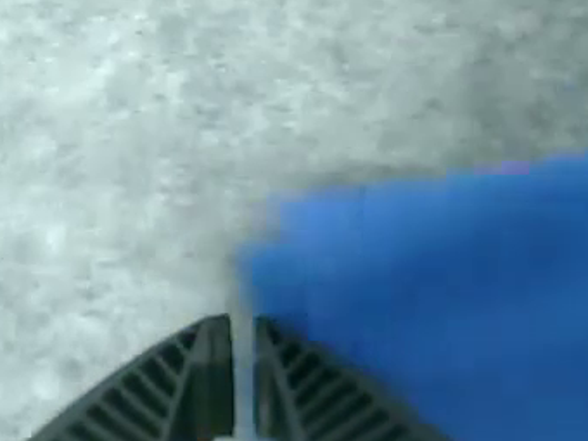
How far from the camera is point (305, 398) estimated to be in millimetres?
112

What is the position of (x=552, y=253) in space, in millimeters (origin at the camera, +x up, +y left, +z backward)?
(-5, -42, -128)

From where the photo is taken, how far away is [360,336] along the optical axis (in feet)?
0.42

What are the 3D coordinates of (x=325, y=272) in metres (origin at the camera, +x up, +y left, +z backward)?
(-0.009, -0.005, -0.131)

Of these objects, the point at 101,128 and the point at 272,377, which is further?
the point at 101,128

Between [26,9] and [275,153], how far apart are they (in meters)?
0.06

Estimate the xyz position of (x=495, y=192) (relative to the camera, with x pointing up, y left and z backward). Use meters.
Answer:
(0.005, -0.034, -0.132)

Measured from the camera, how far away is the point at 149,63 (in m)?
0.15

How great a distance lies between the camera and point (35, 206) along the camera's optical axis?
15.4 centimetres

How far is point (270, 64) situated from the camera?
0.477 feet

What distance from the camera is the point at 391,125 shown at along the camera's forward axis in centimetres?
13.8

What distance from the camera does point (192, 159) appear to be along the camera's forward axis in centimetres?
14.7

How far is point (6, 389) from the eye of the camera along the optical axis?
0.15 m

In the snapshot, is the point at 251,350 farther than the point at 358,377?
Yes

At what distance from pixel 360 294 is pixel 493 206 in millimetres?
27

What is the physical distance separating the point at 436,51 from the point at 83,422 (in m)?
0.09

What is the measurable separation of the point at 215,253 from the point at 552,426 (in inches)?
2.51

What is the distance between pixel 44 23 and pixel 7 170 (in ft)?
0.10

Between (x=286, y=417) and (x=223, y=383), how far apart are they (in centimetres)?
1.6

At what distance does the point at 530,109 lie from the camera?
133 mm

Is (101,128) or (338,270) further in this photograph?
(101,128)
